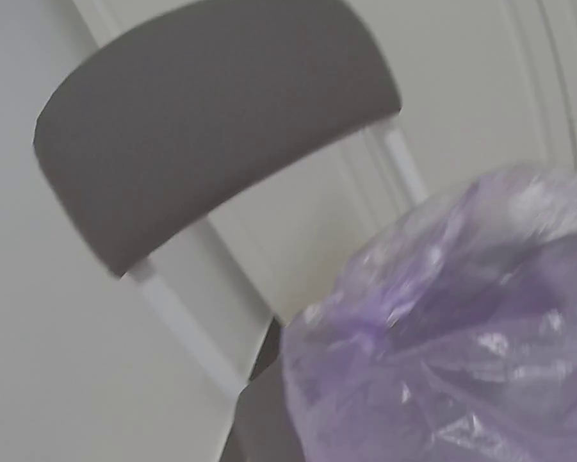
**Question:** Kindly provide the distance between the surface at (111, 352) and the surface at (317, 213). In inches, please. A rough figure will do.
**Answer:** Best guess: 21 inches.

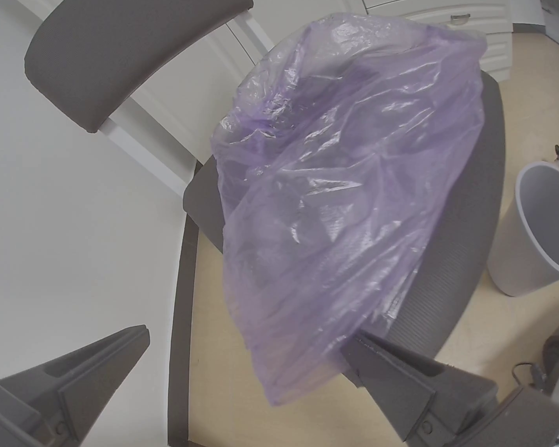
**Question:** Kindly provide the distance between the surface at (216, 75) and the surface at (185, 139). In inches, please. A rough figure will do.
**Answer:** Best guess: 11 inches.

